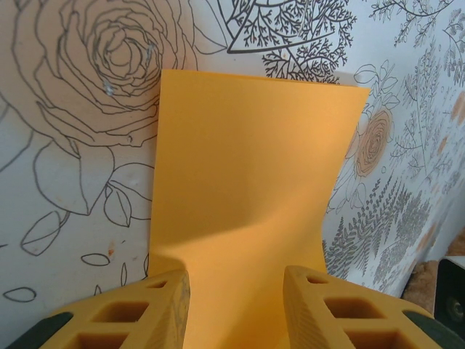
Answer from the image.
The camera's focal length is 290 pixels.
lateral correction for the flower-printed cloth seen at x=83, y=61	1 in left
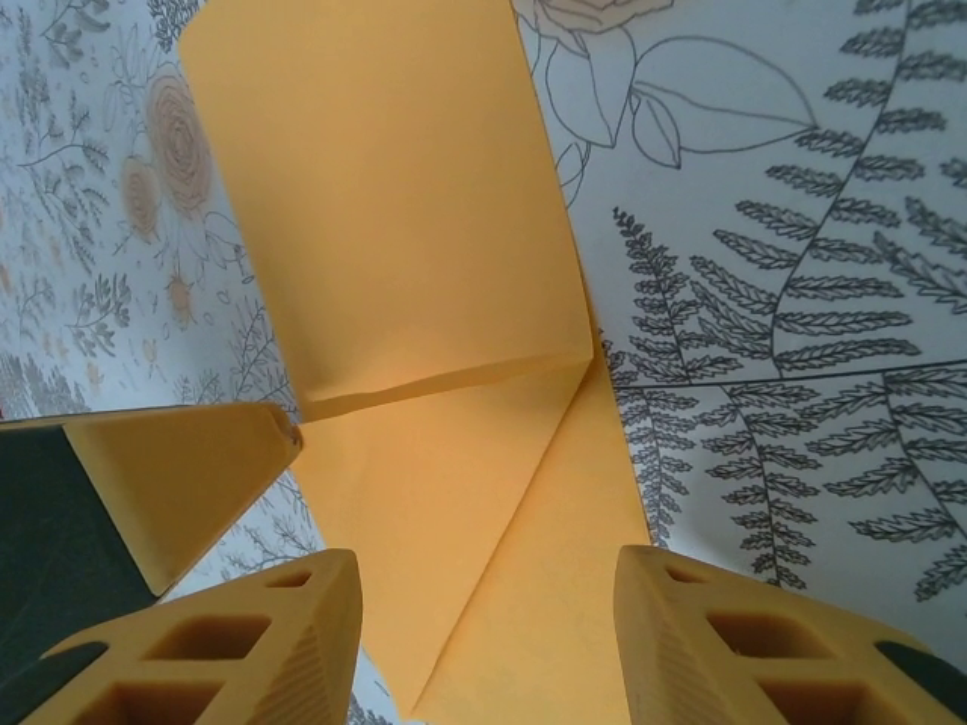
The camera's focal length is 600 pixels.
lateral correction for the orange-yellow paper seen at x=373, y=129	1 in left
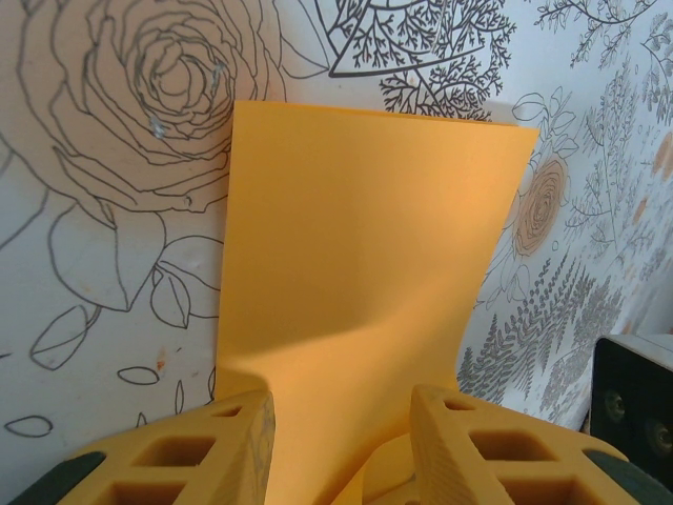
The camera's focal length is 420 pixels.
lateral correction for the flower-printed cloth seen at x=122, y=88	1 in left
